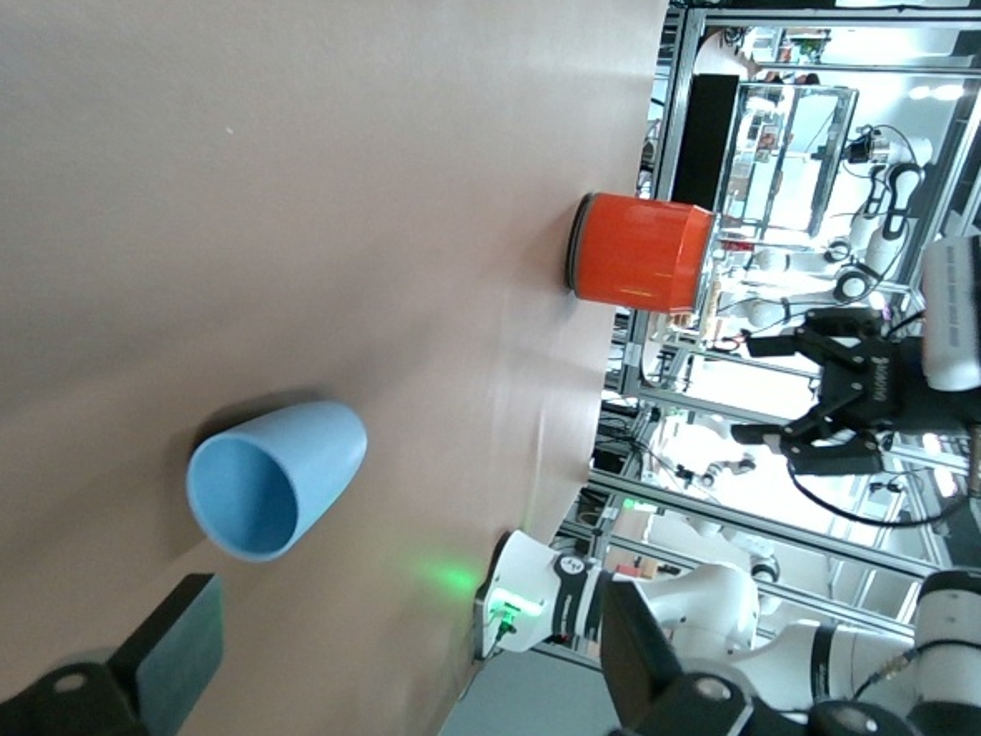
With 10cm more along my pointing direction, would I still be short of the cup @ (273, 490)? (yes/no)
Yes

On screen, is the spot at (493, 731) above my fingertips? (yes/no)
No

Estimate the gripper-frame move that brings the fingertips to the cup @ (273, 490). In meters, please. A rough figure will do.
left by 0.11 / down by 0.04 / forward by 0.25

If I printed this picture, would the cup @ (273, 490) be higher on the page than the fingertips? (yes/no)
Yes

